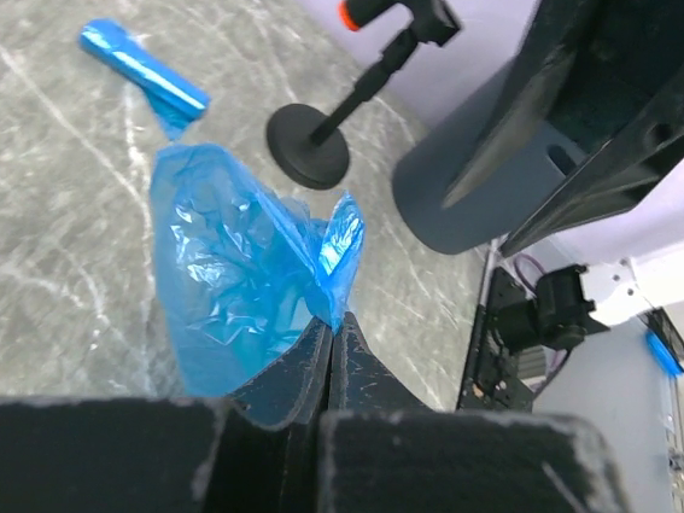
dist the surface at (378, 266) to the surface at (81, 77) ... 35.2 cm
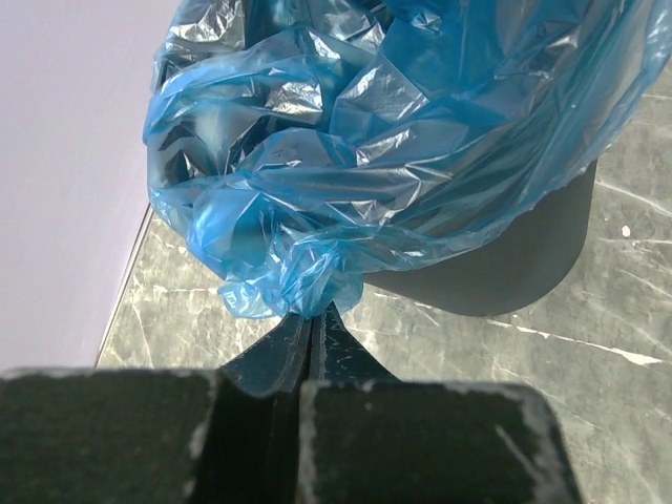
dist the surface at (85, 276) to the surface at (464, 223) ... 61.3 cm
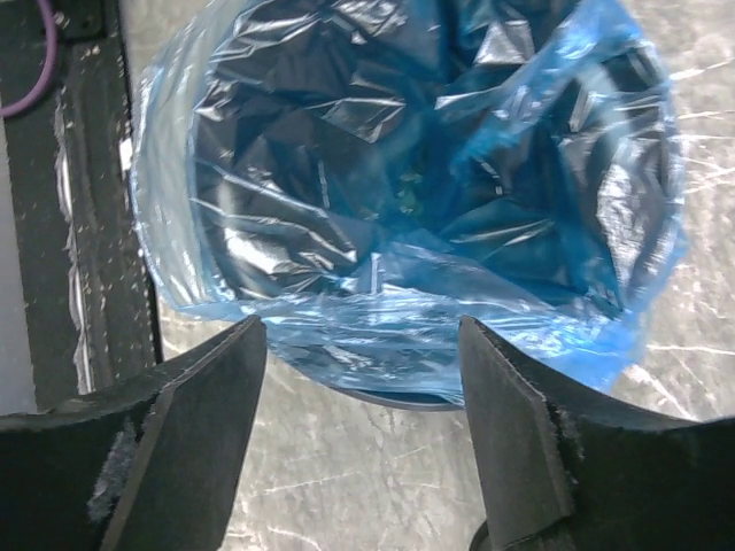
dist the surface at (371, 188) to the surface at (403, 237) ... 3.2 cm
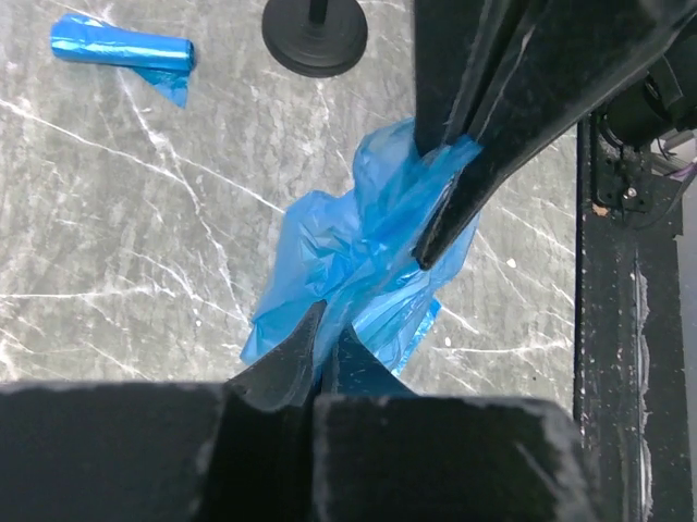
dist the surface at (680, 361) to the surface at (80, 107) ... 64.2 cm
